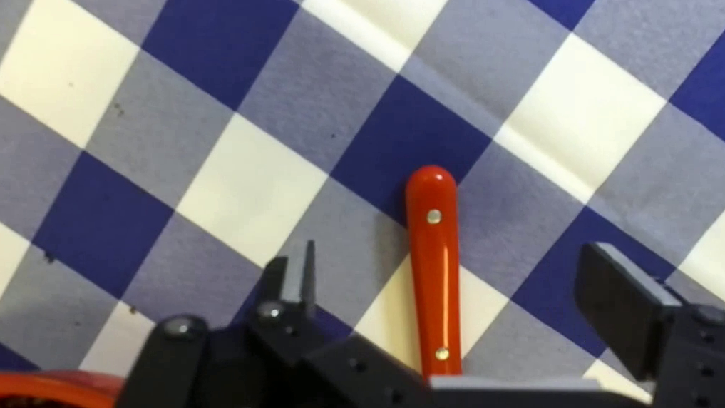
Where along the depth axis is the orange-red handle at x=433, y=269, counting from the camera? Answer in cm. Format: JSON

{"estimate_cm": 18}

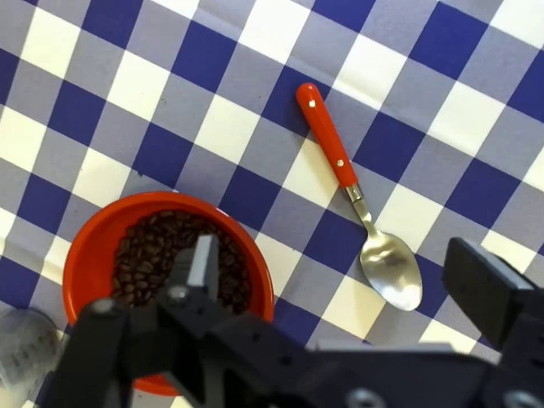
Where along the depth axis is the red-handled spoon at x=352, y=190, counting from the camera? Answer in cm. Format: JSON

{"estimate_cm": 33}

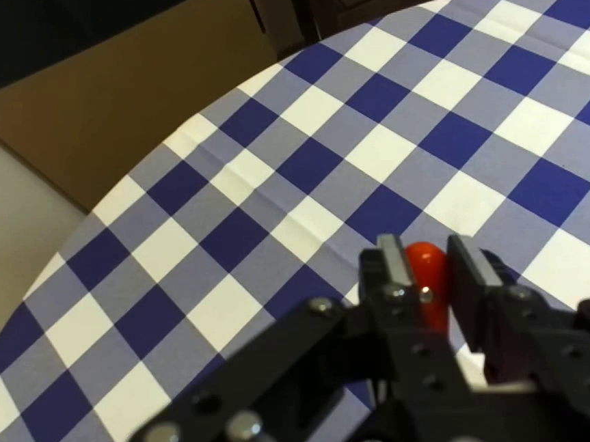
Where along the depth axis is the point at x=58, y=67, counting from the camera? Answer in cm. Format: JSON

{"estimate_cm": 93}

